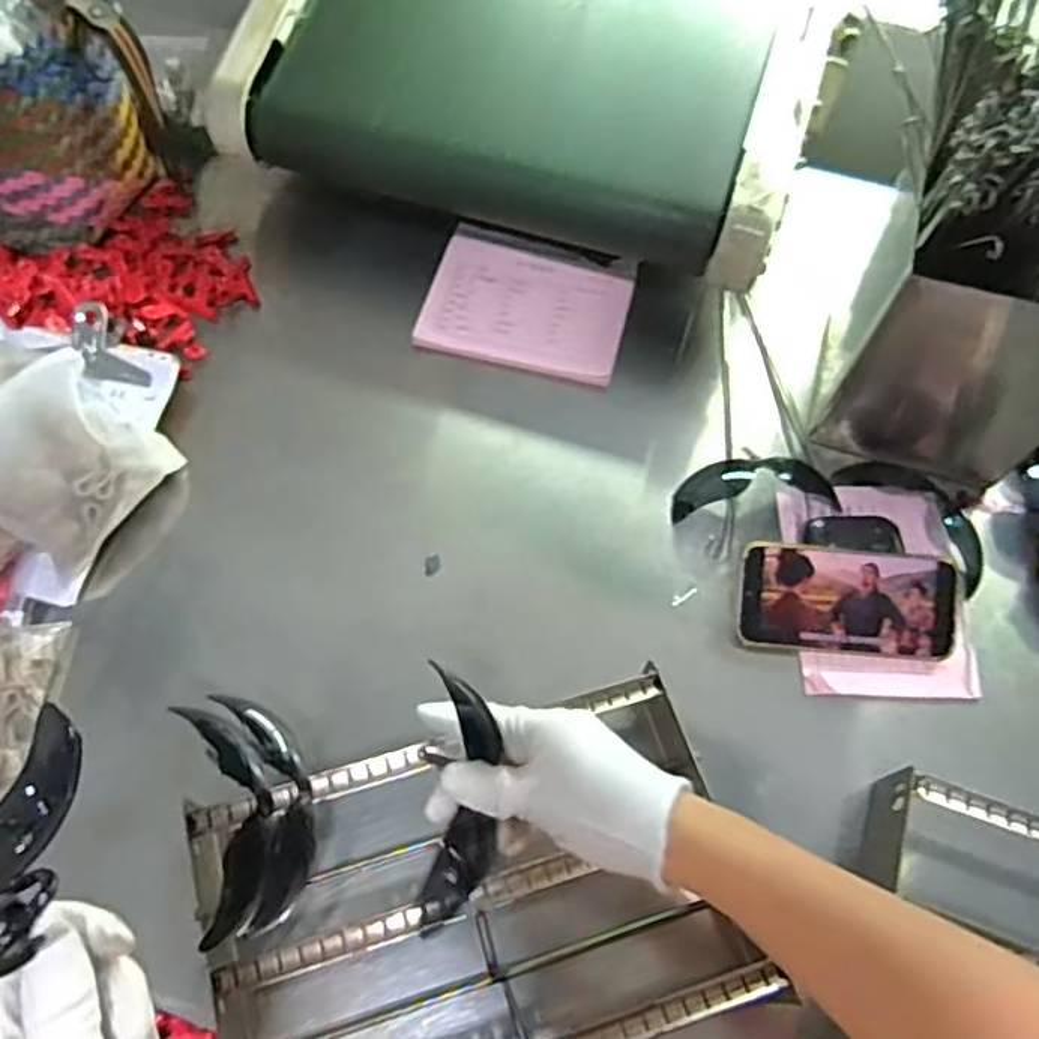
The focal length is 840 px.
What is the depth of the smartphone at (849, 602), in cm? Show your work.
Edges: (739, 594), (958, 611)
Physical size parallel to the image plane ≈ 16.1 cm
Apparent size = √((958 - 739)² + (611 - 594)²) = 220 px
Depth = focal length · physical size / apparent size = 840 · 16.1 / 220 = 61.5 cm
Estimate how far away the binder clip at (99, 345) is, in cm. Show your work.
Edges: (87, 302), (143, 387)
Physical size parallel to the image plane ≈ 8.3 cm
Apparent size = √((143 - 87)² + (387 - 302)²) = 102 px
Depth = focal length · physical size / apparent size = 840 · 8.3 / 102 = 68.4 cm
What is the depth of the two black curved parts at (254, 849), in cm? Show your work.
Edges: (223, 694), (254, 936)
Physical size parallel to the image plane ≈ 14.4 cm
Apparent size = √((254 - 223)² + (936 - 694)²) = 244 px
Depth = focal length · physical size / apparent size = 840 · 14.4 / 244 = 49.6 cm
